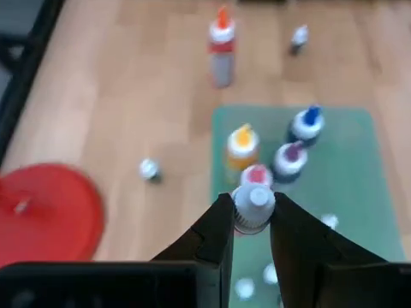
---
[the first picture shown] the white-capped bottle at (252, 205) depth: 8.9 centimeters
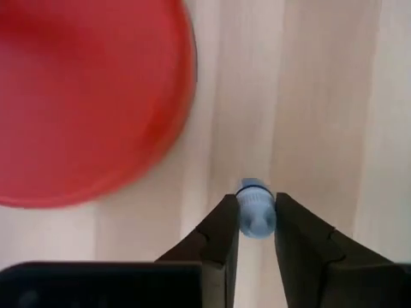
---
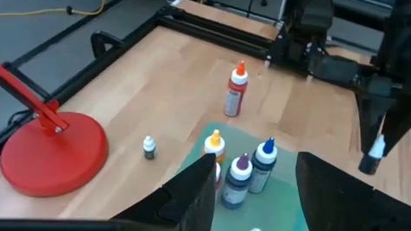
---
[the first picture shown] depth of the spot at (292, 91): 41.4 centimeters
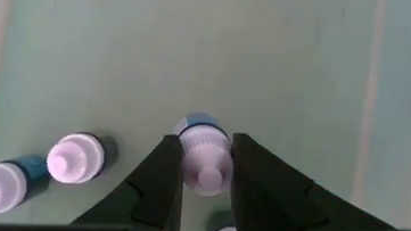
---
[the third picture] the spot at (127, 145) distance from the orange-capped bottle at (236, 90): 21.2 centimeters
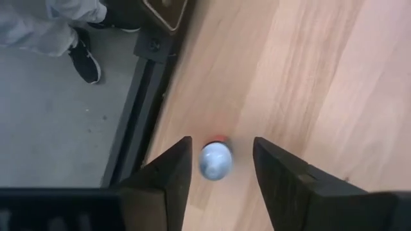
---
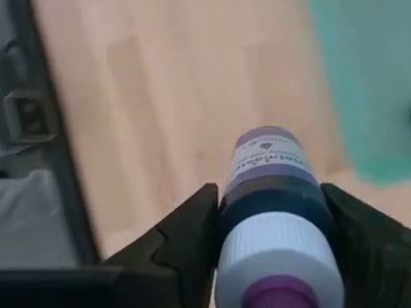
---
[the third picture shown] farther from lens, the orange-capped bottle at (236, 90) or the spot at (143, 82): the spot at (143, 82)
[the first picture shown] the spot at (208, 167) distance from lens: 36.7 centimeters
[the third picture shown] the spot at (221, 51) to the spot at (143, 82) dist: 22.1 centimeters
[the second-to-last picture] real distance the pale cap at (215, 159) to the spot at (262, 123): 4.6 centimeters
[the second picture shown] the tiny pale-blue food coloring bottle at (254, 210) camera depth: 10.4 centimeters
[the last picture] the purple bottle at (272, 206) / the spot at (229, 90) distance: 23.7 centimeters
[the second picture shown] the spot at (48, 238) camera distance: 16.2 centimeters
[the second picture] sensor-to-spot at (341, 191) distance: 14.4 centimeters
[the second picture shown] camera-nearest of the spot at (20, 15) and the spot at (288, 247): the spot at (288, 247)
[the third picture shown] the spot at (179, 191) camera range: 7.3 centimeters
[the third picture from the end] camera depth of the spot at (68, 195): 16.2 centimeters
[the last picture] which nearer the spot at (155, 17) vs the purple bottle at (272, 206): the purple bottle at (272, 206)
